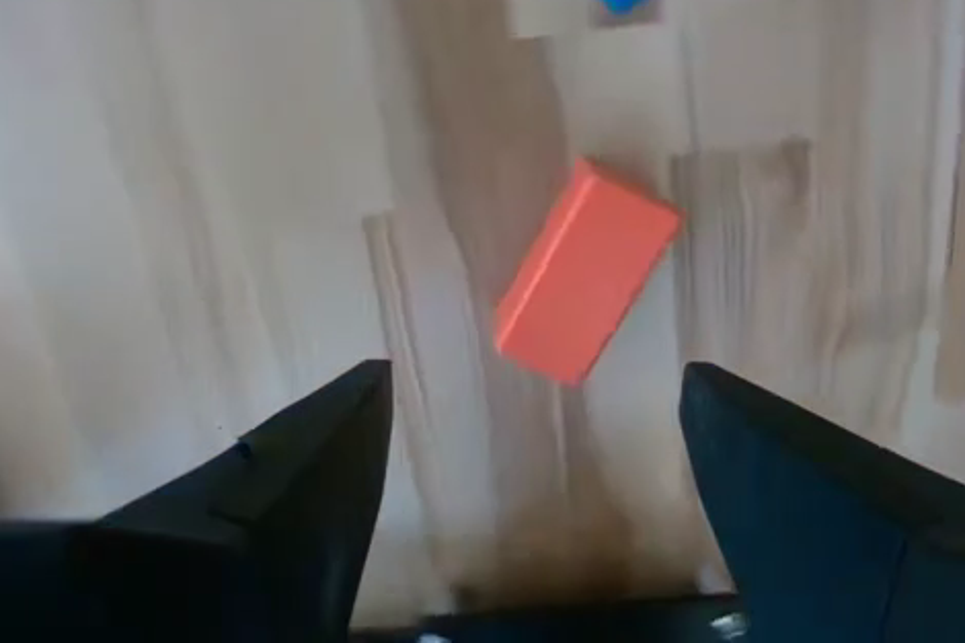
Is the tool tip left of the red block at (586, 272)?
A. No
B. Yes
B
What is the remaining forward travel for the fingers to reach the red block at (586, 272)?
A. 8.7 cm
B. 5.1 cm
A
